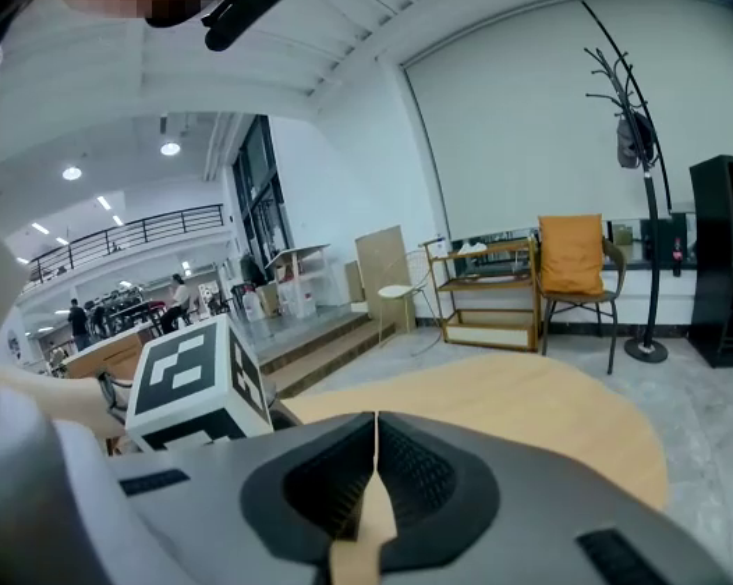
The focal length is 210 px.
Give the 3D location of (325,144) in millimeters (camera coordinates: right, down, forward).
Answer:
(-515, -1841, 2321)

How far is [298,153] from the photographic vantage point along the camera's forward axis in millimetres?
2724

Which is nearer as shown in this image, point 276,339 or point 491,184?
point 491,184

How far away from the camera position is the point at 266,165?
12.951ft

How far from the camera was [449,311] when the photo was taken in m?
1.74

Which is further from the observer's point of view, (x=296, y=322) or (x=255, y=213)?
(x=255, y=213)

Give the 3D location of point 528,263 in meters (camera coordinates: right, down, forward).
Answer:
(1.269, -0.244, 1.398)

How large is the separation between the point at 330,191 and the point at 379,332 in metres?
1.80

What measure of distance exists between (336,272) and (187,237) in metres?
6.13

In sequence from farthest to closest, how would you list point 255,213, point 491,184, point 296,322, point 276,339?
point 255,213 > point 296,322 > point 276,339 > point 491,184

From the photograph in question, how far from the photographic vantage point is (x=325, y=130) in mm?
2252

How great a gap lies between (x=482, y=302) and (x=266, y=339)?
197.8 cm

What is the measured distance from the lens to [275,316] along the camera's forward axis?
116.08 inches

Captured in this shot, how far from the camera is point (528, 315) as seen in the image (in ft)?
4.18

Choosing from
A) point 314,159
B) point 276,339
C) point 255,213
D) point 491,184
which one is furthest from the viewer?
point 255,213

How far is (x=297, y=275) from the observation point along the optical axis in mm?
2255

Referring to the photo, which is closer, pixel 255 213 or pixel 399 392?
pixel 399 392

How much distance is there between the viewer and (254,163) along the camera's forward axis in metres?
4.57

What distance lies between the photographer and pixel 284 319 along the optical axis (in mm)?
2531

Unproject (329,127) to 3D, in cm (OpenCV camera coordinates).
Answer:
(-45.4, -199.8, 219.8)

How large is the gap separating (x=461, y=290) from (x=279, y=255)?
1849 millimetres

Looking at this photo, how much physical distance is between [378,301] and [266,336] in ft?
4.02

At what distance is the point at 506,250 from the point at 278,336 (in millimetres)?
2023
